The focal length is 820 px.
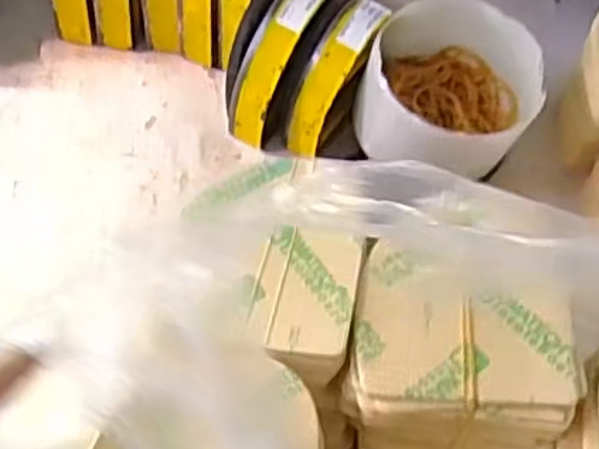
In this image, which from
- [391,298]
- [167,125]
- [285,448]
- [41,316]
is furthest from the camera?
[167,125]

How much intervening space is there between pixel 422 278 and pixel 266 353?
93mm

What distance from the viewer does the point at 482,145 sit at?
60.5 cm

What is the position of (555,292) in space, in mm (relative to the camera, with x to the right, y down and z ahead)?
(126, 35, 439)

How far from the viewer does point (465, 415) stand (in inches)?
16.24

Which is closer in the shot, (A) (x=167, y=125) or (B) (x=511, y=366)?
(B) (x=511, y=366)

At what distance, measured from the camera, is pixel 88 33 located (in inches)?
28.18

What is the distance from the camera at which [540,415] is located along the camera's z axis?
1.357ft

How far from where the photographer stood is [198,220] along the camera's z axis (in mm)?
434

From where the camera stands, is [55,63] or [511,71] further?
[55,63]

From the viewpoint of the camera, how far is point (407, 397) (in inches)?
16.06

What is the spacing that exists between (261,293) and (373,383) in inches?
2.80

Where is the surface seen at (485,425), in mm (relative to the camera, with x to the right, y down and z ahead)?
(88, 99, 418)

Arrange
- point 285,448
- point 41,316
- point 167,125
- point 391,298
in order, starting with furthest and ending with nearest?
point 167,125, point 41,316, point 391,298, point 285,448

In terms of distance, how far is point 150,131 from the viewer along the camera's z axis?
69.4 cm

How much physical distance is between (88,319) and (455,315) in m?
0.309

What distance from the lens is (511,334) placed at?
42.8 cm

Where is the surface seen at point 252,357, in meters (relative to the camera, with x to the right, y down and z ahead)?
(-0.024, 0.066, 0.405)

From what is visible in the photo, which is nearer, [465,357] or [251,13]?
[465,357]

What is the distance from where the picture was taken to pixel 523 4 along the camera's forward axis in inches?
31.81

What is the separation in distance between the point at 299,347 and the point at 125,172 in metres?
0.313

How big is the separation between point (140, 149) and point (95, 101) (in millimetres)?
68

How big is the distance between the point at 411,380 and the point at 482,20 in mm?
335
